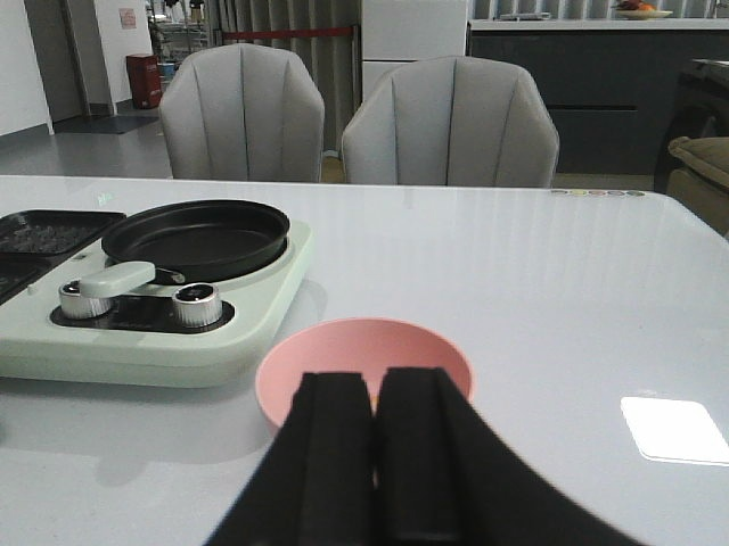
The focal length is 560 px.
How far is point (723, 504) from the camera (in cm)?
31.8
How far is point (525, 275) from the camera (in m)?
0.596
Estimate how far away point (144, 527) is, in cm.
31.2
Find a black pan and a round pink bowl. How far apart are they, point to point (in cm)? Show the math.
Black pan: at (196, 241), depth ≈ 54.5 cm
Round pink bowl: at (366, 346), depth ≈ 39.1 cm
Offset across the image ≈ 18.1 cm
Depth offset = 54.5 - 39.1 = 15.4 cm
Total distance = sqrt(offset across the image^2 + depth offset^2) = sqrt(18.1^2 + 15.4^2) = 23.8 cm
